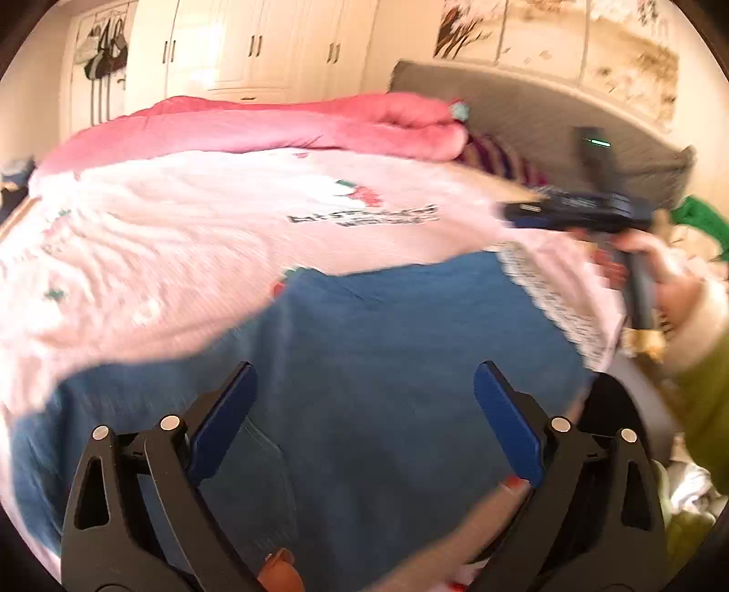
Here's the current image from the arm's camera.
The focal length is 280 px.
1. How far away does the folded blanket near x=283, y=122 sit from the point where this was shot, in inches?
24.5in
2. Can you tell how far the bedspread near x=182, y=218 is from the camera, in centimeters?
32.3cm
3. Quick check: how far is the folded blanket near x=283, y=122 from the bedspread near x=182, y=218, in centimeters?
45.5cm
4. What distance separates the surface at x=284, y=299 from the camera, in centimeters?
22.0cm
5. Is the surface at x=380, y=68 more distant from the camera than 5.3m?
No
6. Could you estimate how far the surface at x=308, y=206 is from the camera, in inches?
16.0in
